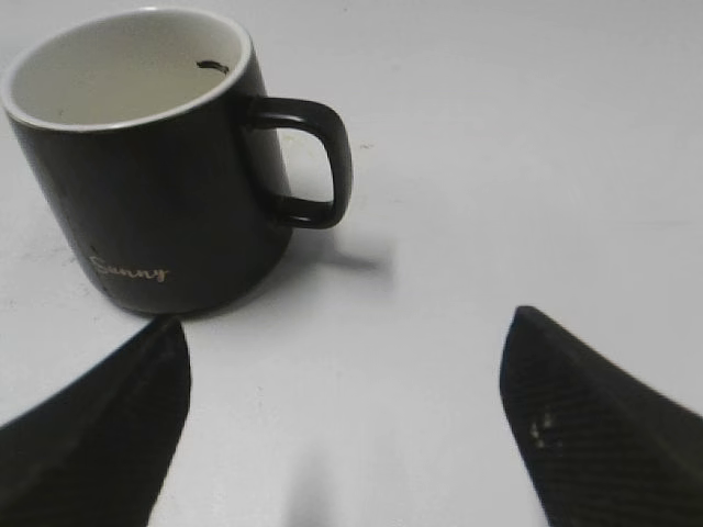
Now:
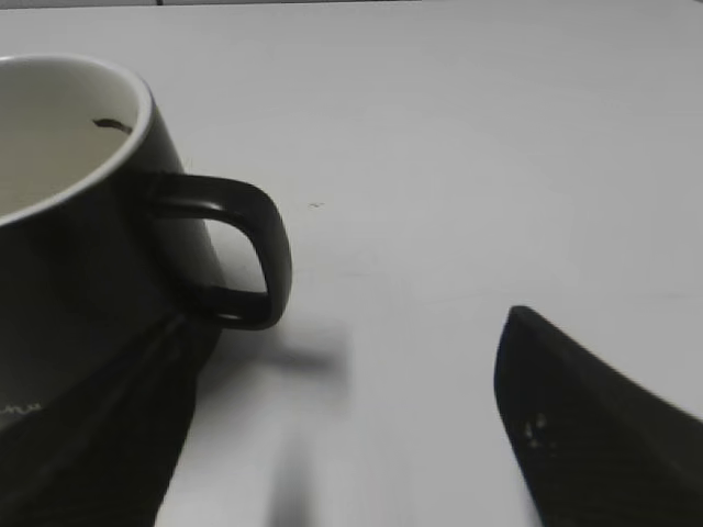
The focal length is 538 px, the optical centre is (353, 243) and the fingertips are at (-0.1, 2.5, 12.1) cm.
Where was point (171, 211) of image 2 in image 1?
[265, 123]
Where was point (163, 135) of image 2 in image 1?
[257, 70]
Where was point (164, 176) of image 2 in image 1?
[258, 99]
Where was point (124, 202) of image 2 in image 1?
[231, 117]
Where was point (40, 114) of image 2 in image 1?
[154, 57]
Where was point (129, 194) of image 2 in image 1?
[234, 110]
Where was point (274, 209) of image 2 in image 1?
[342, 126]
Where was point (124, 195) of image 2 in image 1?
[231, 112]
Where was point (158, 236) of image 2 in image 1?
[248, 149]
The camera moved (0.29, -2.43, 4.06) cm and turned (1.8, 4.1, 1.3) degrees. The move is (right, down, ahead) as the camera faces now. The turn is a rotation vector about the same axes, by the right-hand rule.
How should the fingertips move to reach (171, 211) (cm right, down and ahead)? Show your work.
Match in image 1: (265, 123)
Lens distortion: small
Corrected for the turn = (265, 123) rotated by (-1.8, -4.1, -1.3) degrees = (223, 141)
Disparity in y = 141 − 211 = -70 px
Pixels from centre = 141 − 243 = -102 px
Depth = (focal length × move down − pixels from centre × move ahead) / disparity = (538 × (-2.43) − (-102) × 4.06) / (-70) = (-1307.34 − (-414.12)) / (-70) = -893.22 / (-70) = 12.8 cm
Right of the camera = (x − centre x) × depth / focal length = (171 − 353) × 12.8 / 538 = -4.3 cm
Down from the camera = (y − centre y) × depth / focal length = (211 − 243) × 12.8 / 538 = -0.8 cm
From the fingertips = (right, down, depth) − fingertips = (-4.3, -0.8, 12.8) − (-0.1, 2.5, 12.1) = (-4.2, -3.3, 0.7) cm
Is that point where the fingertips would close? no
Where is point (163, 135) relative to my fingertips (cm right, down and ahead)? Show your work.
Match in image 1: (257, 70)
Lens distortion: small
Corrected for the turn = (257, 70) rotated by (-1.8, -4.1, -1.3) degrees = (214, 89)
Disparity in x = 214 − 163 = 51 px
Pixels from centre = 214 − 353 = -139 px
Depth = (focal length × move right − pixels from centre × move ahead) / disparity = (538 × 0.29 − (-139) × 4.06) / 51 = (156.02 − (-564.34)) / 51 = 720.36 / 51 = 14.1 cm
Right of the camera = (x − centre x) × depth / focal length = (163 − 353) × 14.1 / 538 = -5.0 cm
Down from the camera = (y − centre y) × depth / focal length = (135 − 243) × 14.1 / 538 = -2.8 cm
From the fingertips = (right, down, depth) − fingertips = (-5.0, -2.8, 14.1) − (-0.1, 2.5, 12.1) = (-4.9, -5.3, 2.0) cm
Is that point where the fingertips would close? no
